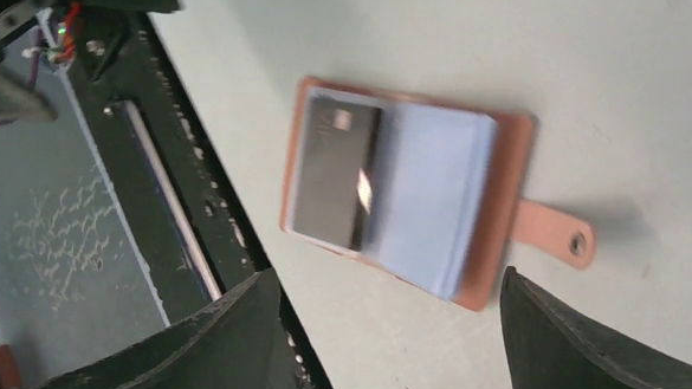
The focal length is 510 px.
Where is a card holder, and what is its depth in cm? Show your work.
Pixel: (450, 148)
Endpoints: (426, 290), (457, 106)
Span in the image = √((457 - 426)² + (290 - 106)²) = 187 px
True span ≈ 9.8 cm
Distance = focal length × true span / span in the image = 510 × 9.8 / 187 = 26.7 cm
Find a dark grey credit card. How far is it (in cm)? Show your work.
Pixel: (331, 207)
Endpoints: (327, 242), (344, 102)
Span in the image = √((344 - 327)² + (242 - 102)²) = 141 px
True span ≈ 8.4 cm
Distance = focal length × true span / span in the image = 510 × 8.4 / 141 = 30.4 cm
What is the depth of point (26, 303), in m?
0.589
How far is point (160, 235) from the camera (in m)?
0.428
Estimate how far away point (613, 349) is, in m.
0.089
